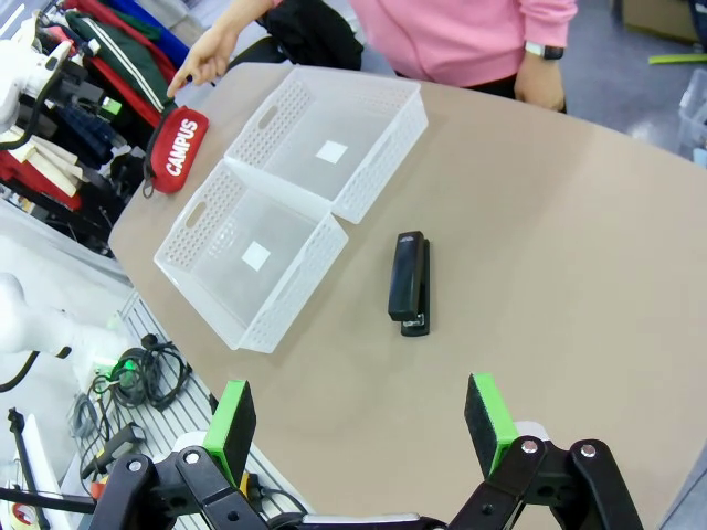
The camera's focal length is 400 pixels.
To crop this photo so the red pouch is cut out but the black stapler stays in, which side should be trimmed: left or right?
left
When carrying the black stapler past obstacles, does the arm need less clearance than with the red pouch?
yes
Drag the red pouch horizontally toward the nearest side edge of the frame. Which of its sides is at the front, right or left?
left
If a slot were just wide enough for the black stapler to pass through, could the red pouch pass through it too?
no
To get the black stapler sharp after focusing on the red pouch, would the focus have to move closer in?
yes
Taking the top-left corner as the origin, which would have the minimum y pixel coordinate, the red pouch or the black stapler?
the red pouch
